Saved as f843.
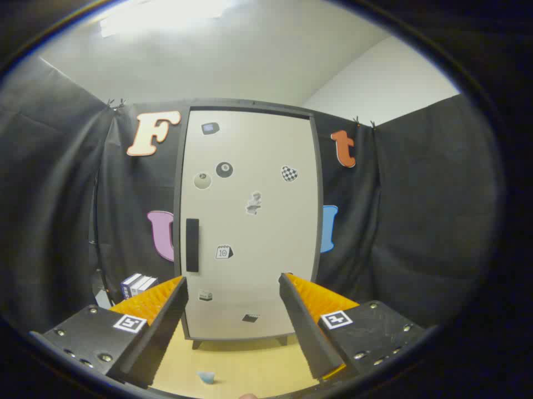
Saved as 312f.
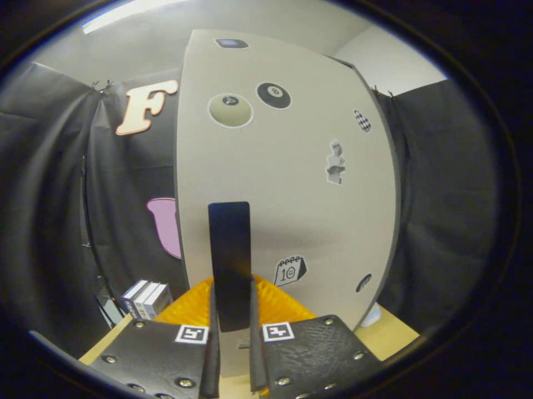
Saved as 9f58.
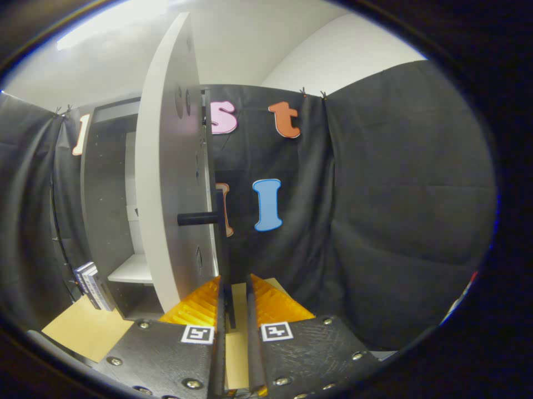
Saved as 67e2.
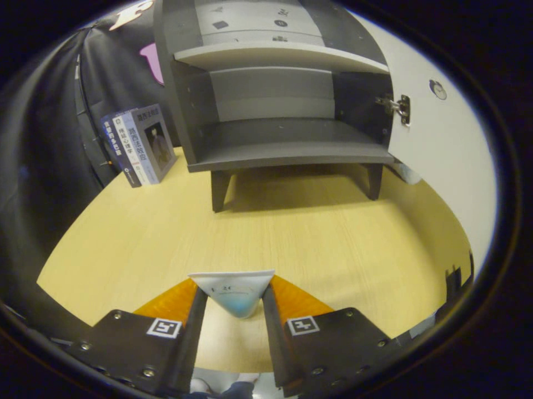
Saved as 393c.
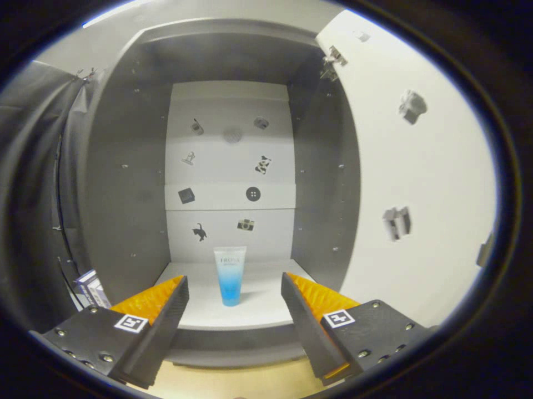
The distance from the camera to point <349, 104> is 237 millimetres.
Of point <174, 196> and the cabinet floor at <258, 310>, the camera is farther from point <174, 196>.
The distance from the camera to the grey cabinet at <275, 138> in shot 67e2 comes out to 308 millimetres.
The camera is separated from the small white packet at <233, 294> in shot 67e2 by 113 millimetres.
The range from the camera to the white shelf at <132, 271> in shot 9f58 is 424 millimetres.
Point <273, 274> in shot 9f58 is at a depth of 1083 millimetres.
